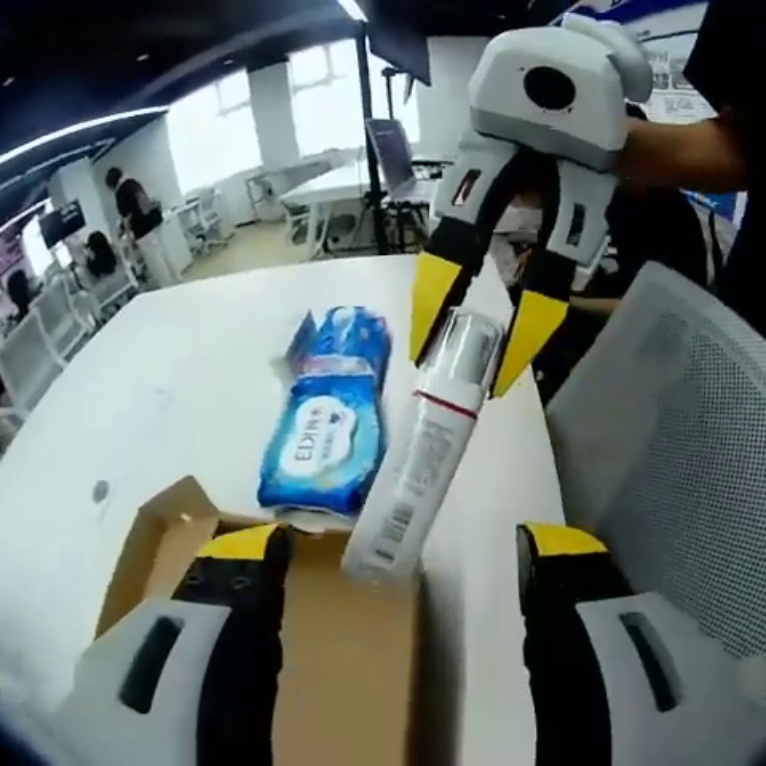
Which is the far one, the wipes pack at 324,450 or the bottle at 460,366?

wipes pack

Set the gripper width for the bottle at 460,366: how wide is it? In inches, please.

1

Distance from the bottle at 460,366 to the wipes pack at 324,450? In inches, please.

9

